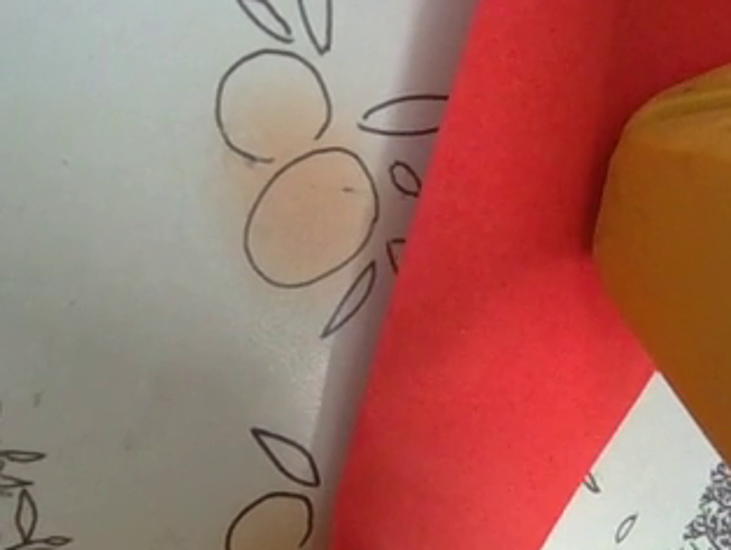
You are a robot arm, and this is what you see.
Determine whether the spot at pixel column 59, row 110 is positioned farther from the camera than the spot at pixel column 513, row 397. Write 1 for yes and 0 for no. 0
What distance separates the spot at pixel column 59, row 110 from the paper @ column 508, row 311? Approximately 45 millimeters.
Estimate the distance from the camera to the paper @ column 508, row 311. Approximately 88 millimeters.
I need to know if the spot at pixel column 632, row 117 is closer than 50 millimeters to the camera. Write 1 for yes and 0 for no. 0
